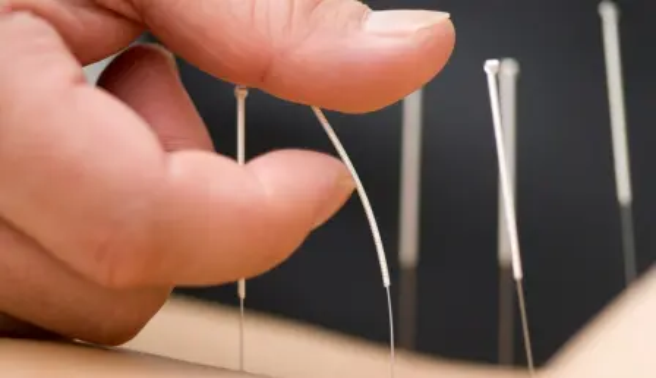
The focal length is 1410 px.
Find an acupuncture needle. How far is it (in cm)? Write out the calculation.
Pixel: (504, 241)
Opposite edges: (504, 364), (510, 59)
Span in pixels = √((510 − 504)² + (364 − 59)²) = 305 px
True span ≈ 4.7 cm
Distance = focal length × true span ÷ span in pixels = 1410 × 4.7 ÷ 305 = 21.7 cm
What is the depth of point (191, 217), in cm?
12.0
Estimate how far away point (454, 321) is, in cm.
21.8
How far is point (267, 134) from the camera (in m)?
0.228
